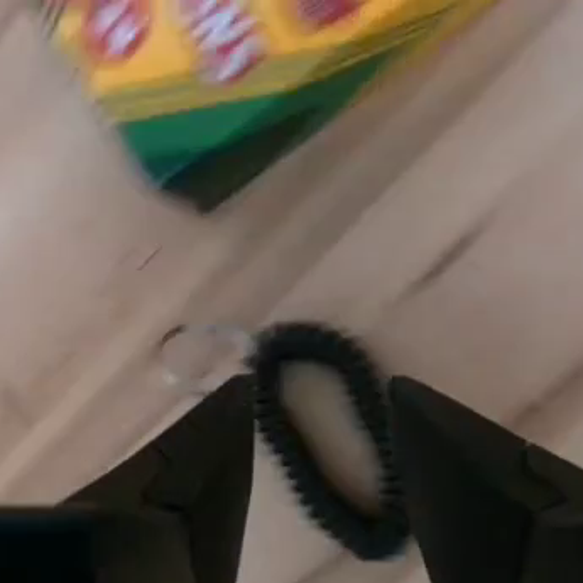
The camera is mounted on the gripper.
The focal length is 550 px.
Prompt: Would a rightward motion of the gripper carry it away from the yellow-and-green crayon box near x=220, y=75? Yes or no?
Response: Yes

Prompt: In the image, is the yellow-and-green crayon box near x=220, y=75 up or down from the black coil near x=291, y=343?
Response: Up

Prompt: Would the fingertips stop short of the yellow-and-green crayon box near x=220, y=75 with the gripper advancing 6.2 centimeters? Yes or no?
Response: No

